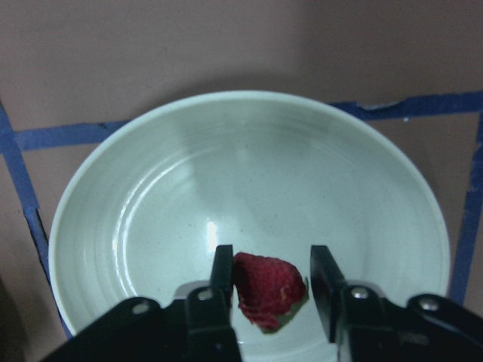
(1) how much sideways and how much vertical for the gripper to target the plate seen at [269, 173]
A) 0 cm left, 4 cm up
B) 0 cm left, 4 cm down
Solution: A
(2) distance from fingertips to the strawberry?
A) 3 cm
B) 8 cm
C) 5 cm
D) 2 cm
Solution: D
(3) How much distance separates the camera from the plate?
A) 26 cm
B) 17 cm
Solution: B
